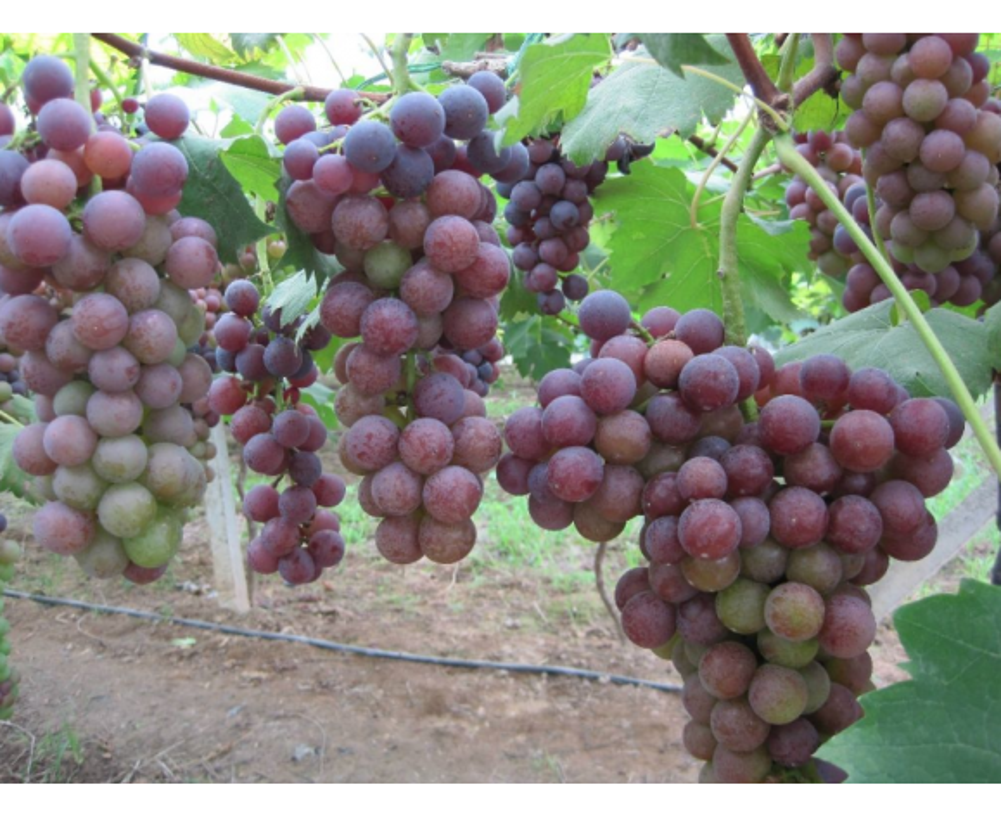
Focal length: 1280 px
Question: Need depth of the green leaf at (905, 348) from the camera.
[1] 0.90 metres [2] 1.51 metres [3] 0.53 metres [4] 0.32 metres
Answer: 3

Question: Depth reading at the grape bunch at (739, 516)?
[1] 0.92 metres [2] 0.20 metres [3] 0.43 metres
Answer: 3

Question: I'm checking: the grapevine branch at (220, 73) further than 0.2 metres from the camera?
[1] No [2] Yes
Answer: 2

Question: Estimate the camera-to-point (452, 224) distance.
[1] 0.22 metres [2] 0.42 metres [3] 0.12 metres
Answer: 2

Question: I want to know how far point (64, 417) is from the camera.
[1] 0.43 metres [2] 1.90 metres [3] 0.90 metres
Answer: 1

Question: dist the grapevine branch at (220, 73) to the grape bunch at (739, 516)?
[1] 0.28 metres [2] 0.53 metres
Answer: 1

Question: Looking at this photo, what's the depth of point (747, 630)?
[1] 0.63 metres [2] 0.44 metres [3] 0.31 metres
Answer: 2

